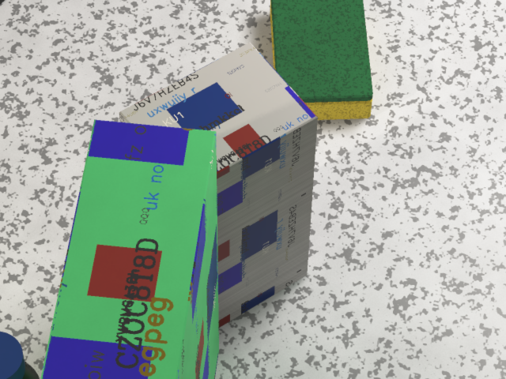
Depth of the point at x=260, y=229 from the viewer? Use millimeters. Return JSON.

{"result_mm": 975}

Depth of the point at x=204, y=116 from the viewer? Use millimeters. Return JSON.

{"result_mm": 921}

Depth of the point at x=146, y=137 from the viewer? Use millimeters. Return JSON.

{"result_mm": 841}

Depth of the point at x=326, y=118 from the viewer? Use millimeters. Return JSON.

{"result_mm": 1121}

